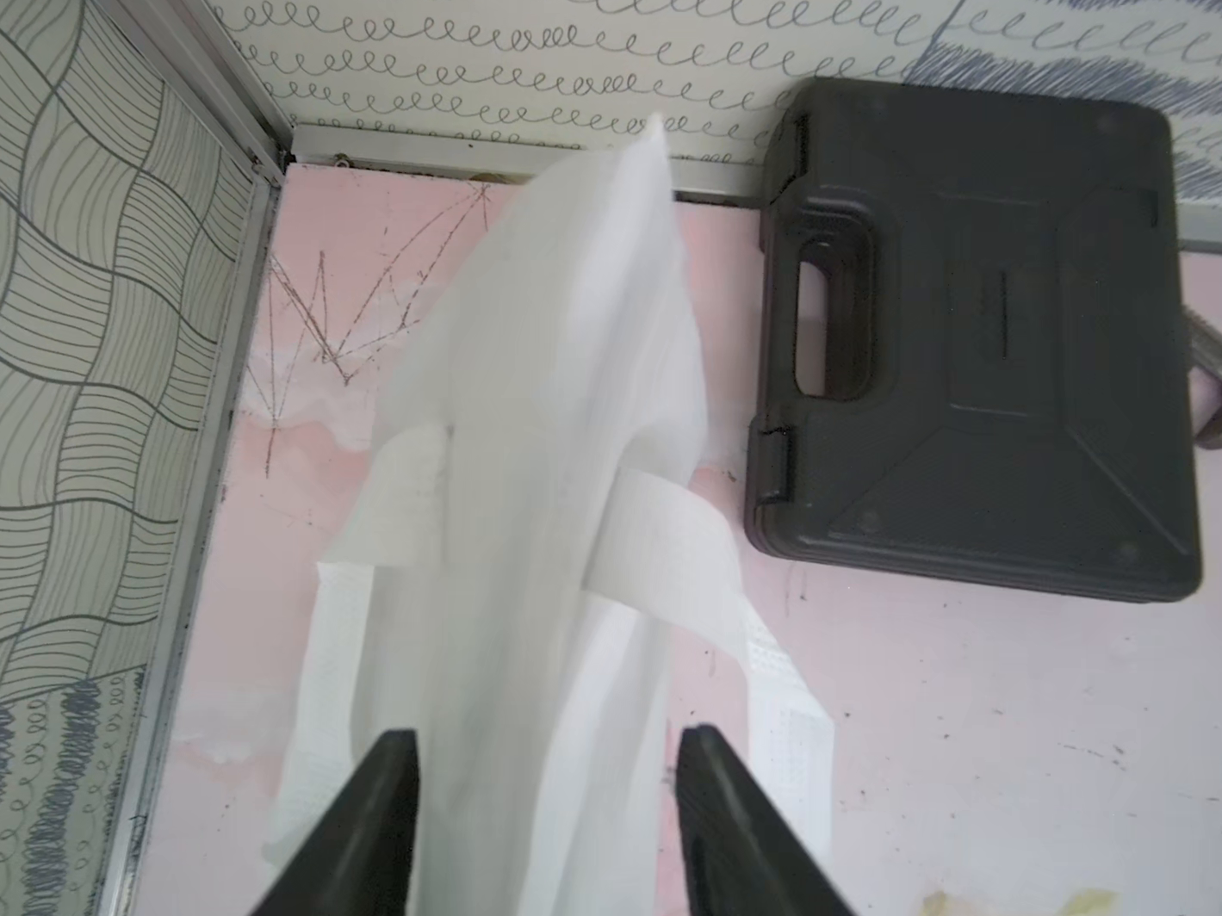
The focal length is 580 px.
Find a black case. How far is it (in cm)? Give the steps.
Position in the image: (985, 454)
Opposite edges: (970, 580), (998, 94)
Size in the image = √((998 − 970)² + (580 − 94)²) = 487 px
Real size ≈ 22.8 cm
Depth = focal length × real size ÷ size in the image = 580 × 22.8 ÷ 487 = 27.2 cm
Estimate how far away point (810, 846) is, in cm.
29.6
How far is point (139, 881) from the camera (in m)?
0.305
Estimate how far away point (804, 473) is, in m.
0.264
